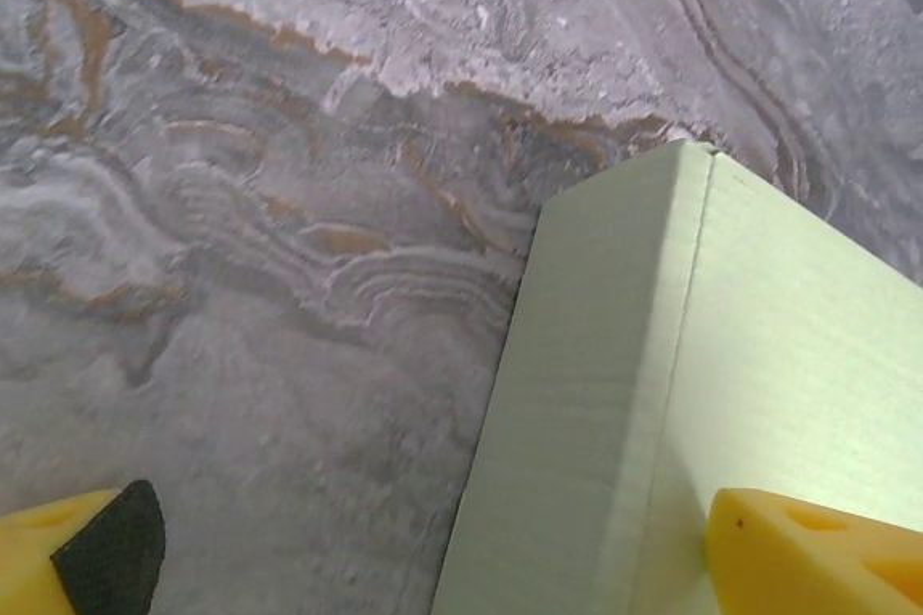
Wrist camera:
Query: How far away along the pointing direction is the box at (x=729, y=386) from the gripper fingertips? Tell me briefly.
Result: Close to 1.3cm.
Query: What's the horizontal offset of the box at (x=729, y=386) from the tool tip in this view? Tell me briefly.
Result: Around 4.7cm right.
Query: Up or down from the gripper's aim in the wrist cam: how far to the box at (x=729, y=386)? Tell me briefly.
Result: Roughly 1.6cm up.
